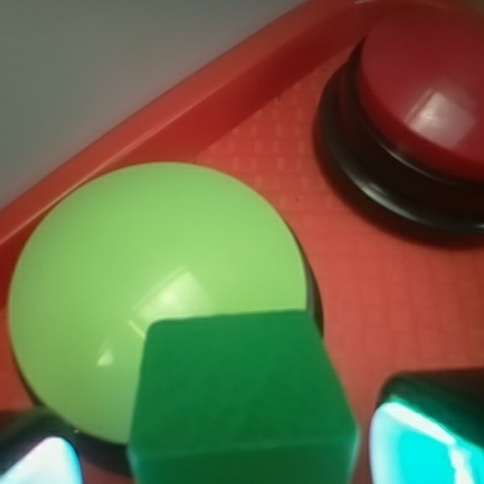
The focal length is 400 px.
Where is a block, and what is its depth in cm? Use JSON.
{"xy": [240, 441], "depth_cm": 5.0}
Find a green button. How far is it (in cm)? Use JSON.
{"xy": [154, 287], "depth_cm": 9.0}
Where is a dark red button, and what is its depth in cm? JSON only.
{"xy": [454, 102], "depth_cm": 11.4}
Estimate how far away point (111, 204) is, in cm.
9.8
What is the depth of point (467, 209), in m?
0.121
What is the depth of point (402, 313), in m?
0.125
